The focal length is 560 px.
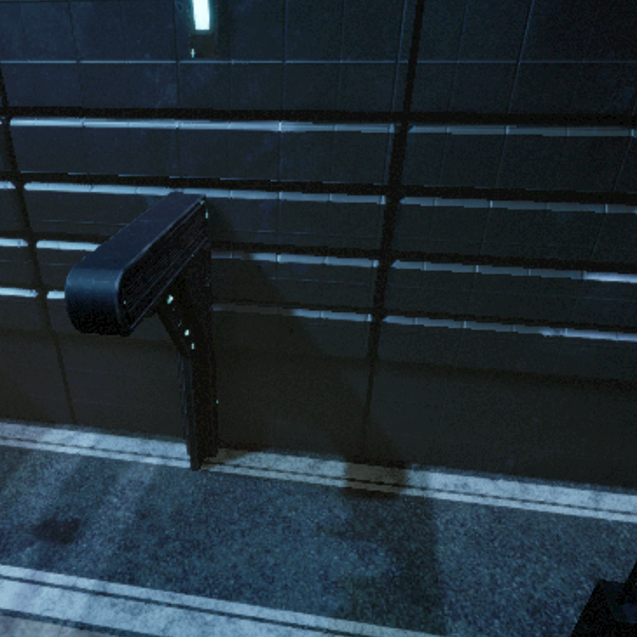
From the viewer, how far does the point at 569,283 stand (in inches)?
351

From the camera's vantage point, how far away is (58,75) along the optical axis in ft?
27.5

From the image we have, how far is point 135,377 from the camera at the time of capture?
10.5 metres

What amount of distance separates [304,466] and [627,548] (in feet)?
17.8

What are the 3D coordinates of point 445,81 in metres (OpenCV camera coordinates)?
(1.59, -3.03, 8.15)

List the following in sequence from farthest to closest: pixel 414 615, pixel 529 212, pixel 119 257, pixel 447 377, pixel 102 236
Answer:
pixel 447 377 → pixel 102 236 → pixel 529 212 → pixel 414 615 → pixel 119 257

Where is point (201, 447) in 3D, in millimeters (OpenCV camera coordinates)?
(-2264, 2500, 10252)

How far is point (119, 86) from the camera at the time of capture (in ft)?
27.6

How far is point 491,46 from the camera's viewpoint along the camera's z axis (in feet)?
26.1

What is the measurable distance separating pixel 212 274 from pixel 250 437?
11.4ft

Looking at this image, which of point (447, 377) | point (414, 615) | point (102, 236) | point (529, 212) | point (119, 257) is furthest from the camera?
point (447, 377)

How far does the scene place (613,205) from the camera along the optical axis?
27.9ft

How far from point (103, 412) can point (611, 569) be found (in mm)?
9373

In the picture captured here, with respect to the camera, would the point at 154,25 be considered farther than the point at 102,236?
No

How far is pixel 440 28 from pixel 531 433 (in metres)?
6.55

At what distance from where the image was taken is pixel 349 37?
801 cm

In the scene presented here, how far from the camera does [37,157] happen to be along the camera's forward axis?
8674 millimetres

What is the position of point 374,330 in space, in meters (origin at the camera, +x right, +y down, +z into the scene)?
(0.87, 0.27, 9.53)

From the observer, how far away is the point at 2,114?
8.86 m

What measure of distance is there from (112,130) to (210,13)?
2091mm

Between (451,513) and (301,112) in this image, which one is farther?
(451,513)

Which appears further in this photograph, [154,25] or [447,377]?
[447,377]

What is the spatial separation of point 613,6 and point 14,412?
11.9 meters
